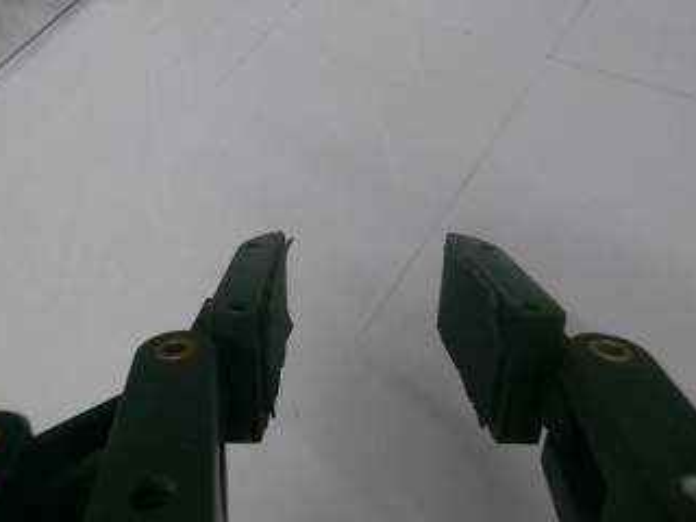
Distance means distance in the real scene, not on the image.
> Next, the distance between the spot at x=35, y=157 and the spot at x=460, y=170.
18.7 cm
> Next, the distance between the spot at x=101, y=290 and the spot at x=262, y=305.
12.2 cm
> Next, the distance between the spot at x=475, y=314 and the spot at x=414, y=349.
6.1 cm
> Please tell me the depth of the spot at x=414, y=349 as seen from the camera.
14.5 cm
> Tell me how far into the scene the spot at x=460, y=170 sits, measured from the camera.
17.2 cm
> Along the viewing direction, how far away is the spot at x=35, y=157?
20.9 cm
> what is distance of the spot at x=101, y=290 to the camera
17.2 cm
